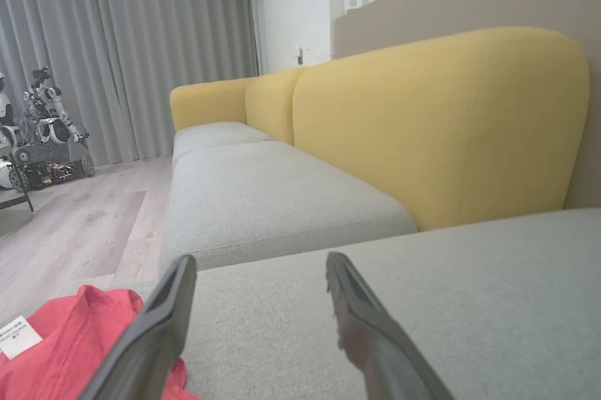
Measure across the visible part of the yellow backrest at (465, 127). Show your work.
True size: about 86.1 cm
Endpoints: (310, 152), (587, 109)
Size in pixels = sqrt((587 - 310)^2 + (152 - 109)^2) = 280 px
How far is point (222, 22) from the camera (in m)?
3.288
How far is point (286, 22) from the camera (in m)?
2.366
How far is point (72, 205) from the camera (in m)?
2.230
